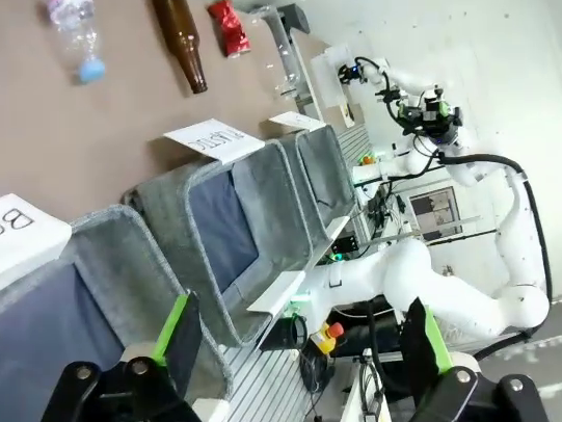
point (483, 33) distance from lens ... 108.5 in
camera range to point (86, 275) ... 13.6 in
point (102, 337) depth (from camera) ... 13.8 in
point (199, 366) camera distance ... 14.3 in
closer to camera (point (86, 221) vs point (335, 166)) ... point (86, 221)
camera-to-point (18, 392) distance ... 9.7 in
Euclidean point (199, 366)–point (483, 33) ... 138.0 in
